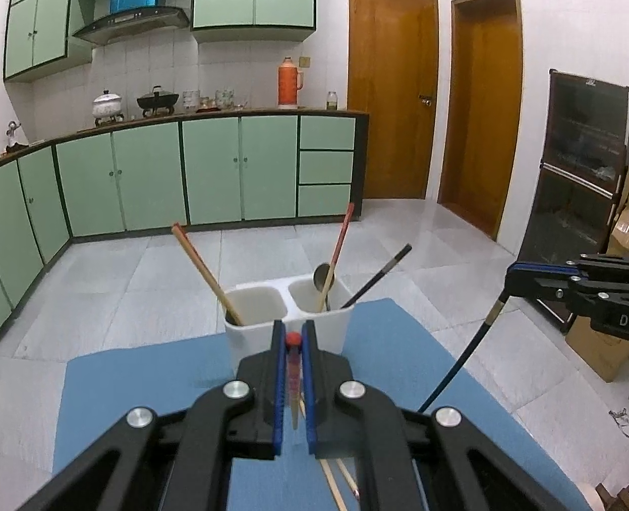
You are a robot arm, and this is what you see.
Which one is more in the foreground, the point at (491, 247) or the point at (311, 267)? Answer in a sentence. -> The point at (311, 267) is closer to the camera.
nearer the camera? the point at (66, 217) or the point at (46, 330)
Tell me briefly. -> Closer: the point at (46, 330)
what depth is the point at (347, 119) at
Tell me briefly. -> 1.87m.
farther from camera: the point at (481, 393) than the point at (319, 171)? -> no
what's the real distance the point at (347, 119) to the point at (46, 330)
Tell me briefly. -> Best guess: 2.09m.
